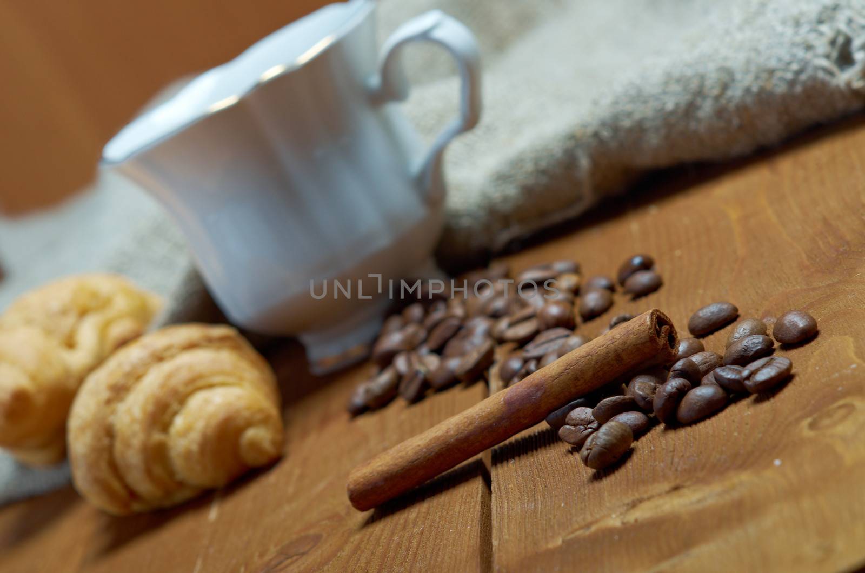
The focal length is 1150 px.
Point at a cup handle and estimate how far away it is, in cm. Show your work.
Position in the image: (399, 86)
Endpoints: (428, 11), (439, 200)
Size in the image = √((439 - 428)² + (200 - 11)²) = 189 px
Actual size ≈ 4.9 cm
Depth = focal length × actual size / size in the image = 1150 × 4.9 / 189 = 29.8 cm
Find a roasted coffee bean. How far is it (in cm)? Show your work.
Position in the image: (606, 445)
Endpoints: (583, 462), (630, 427)
Size in the image = √((630 - 583)² + (462 - 427)²) = 59 px
Actual size ≈ 1.1 cm
Depth = focal length × actual size / size in the image = 1150 × 1.1 / 59 = 21.4 cm
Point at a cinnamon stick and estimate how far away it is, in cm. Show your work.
Position in the image: (514, 407)
Endpoints: (350, 496), (672, 325)
Size in the image = √((672 - 350)² + (496 - 325)²) = 365 px
Actual size ≈ 7.4 cm
Depth = focal length × actual size / size in the image = 1150 × 7.4 / 365 = 23.3 cm
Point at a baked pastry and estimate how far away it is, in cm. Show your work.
Position in the image: (172, 419)
Endpoints: (72, 469), (271, 371)
Size in the image = √((271 - 72)² + (469 - 371)²) = 222 px
Actual size ≈ 5.6 cm
Depth = focal length × actual size / size in the image = 1150 × 5.6 / 222 = 29.0 cm
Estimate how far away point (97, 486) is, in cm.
28.9
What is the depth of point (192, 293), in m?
0.351
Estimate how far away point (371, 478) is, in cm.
23.8
